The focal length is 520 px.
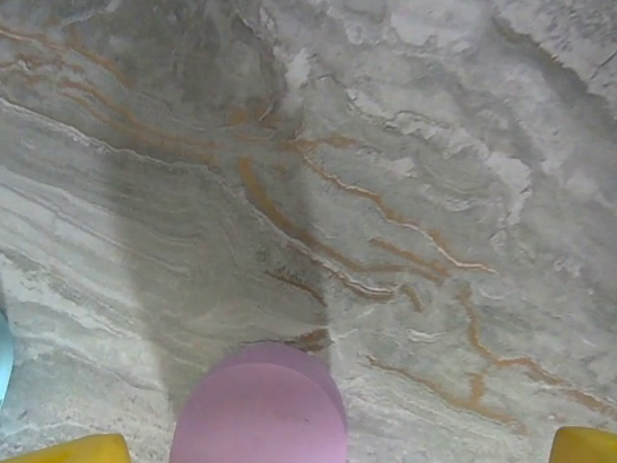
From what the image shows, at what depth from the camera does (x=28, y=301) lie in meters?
0.14

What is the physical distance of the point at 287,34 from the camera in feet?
0.43

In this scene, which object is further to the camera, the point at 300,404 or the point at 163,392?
the point at 163,392

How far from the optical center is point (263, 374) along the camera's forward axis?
0.373ft

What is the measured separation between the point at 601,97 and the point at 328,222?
0.253 ft

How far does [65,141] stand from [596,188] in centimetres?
13.8

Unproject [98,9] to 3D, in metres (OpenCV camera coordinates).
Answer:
(-0.053, -0.055, 0.135)

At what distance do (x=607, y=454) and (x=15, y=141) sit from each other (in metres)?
0.15

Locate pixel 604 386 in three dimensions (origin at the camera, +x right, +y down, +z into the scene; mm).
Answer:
(81, 42, 133)

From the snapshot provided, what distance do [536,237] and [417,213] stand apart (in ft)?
0.10

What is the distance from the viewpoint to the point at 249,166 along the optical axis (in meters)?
0.14

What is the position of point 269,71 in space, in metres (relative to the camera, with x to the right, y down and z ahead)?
(-0.010, -0.040, 0.133)

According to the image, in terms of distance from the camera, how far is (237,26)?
13.3cm

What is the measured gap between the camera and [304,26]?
0.434 ft

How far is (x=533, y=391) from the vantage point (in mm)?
134

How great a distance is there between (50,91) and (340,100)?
0.07 metres

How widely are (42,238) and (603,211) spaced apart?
147 millimetres

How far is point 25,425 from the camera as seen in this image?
0.464 ft

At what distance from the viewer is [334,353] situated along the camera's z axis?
13.6cm
